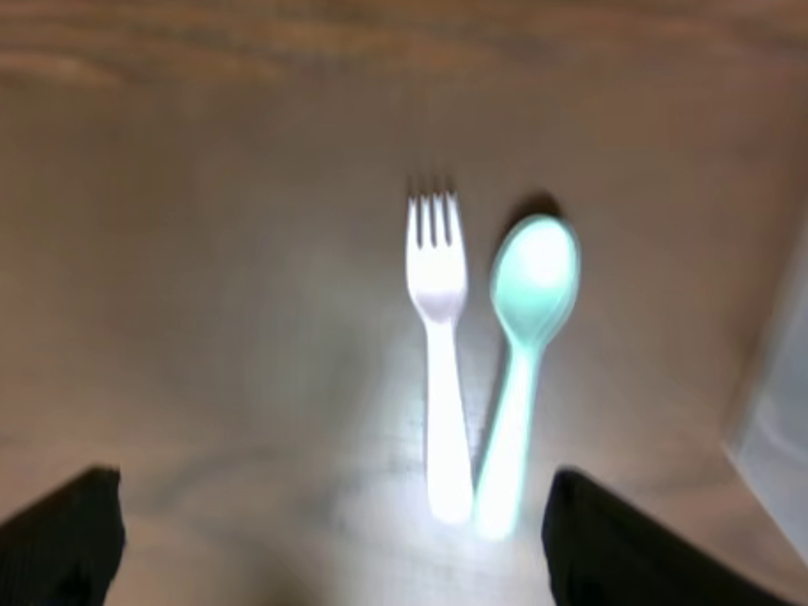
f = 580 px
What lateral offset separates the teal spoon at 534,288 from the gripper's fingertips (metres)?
0.091 m right.
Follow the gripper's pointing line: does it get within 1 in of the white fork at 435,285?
No.
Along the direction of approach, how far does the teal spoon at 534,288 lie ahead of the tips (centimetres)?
15.1 cm.
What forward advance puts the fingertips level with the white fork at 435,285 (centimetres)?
16.0 cm.
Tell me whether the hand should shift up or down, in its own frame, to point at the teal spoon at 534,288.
Down.
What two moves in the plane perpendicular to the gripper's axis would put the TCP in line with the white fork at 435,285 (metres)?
0.050 m right, then 0.036 m down.
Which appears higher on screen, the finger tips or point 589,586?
The finger tips.
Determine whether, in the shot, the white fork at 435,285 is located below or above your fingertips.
Above.
